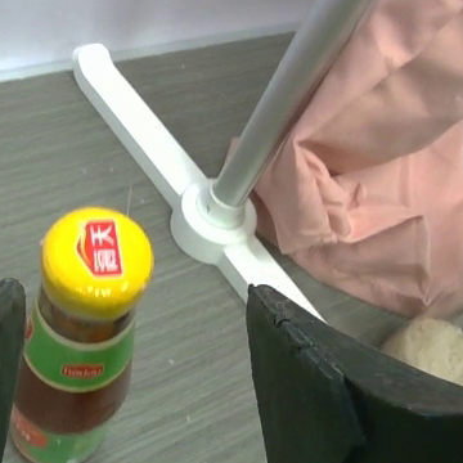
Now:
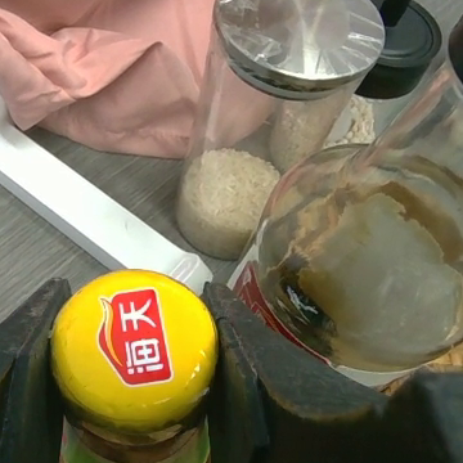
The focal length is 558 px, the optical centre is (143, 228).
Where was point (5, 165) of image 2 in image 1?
[246, 272]
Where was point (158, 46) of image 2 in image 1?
[418, 219]
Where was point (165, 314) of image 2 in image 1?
moved
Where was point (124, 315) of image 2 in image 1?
moved
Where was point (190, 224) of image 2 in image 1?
hidden
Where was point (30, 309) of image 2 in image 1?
on the gripper
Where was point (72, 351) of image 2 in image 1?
moved
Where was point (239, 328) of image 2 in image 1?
on the gripper
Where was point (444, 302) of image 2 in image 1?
out of view
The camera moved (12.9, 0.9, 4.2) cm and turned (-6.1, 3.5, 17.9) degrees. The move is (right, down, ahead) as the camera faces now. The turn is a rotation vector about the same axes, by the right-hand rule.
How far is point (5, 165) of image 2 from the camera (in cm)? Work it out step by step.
In image 1: (246, 272)
Lens distortion: small
Corrected for the turn = (246, 272) rotated by (6.1, -3.5, -17.9) degrees = (211, 185)
Shift in x = 211 - 5 = 206 px
Pixels from centre = 211 - 143 = 68 px
Depth = (focal length · move right - pixels from centre · move ahead) / shift = (558 · 12.9 - 68 · 4.2) / 206 = (7198.2 - 285.6) / 206 = 6912.6 / 206 = 33.6 cm
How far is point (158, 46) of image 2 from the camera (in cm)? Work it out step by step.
In image 1: (418, 219)
Lens distortion: small
Corrected for the turn = (418, 219) rotated by (6.1, -3.5, -17.9) degrees = (356, 83)
Shift in x = 356 - 158 = 198 px
Pixels from centre = 356 - 143 = 213 px
Depth = (focal length · move right - pixels from centre · move ahead) / shift = (558 · 12.9 - 213 · 4.2) / 198 = (7198.2 - 894.6) / 198 = 6303.6 / 198 = 31.8 cm
